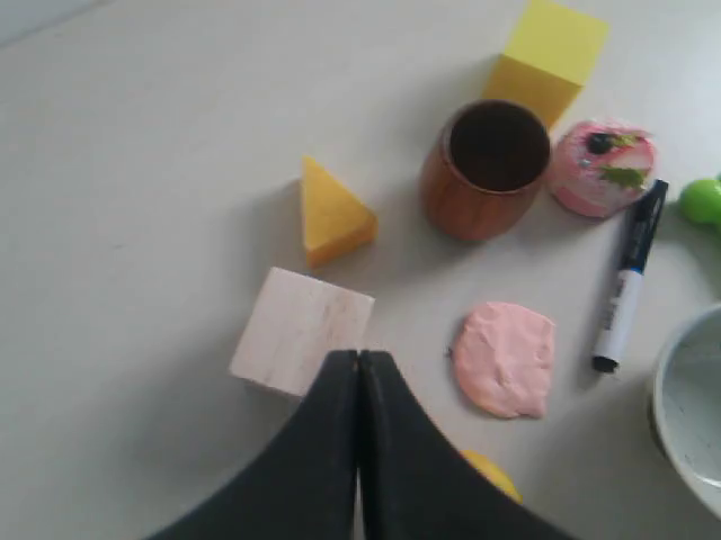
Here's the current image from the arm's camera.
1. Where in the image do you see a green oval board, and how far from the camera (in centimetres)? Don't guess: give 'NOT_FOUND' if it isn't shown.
NOT_FOUND
2. Need depth of the point at (x=617, y=57) from the camera.
45 cm
3. Where in the image can you see a wooden block? Don't guess: give 'NOT_FOUND' if it isn't shown.
(x=301, y=330)
4. Locate the marker and estimate the distance from the camera (centimetres). Don't guess: give 'NOT_FOUND' if it isn't shown.
(x=629, y=293), 36 cm
